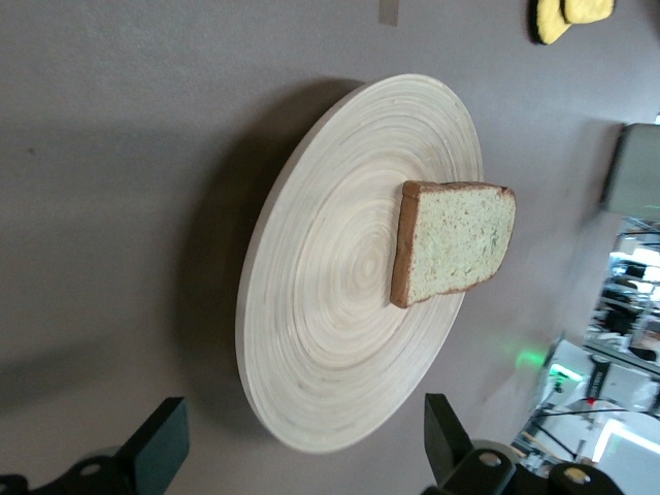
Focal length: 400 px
- How far is the bread at [455, 224] laterally from where the fingertips are?
- 122 mm to the right
- tcp to the bread at [455, 224] along the approach axis, how far
- 211 mm
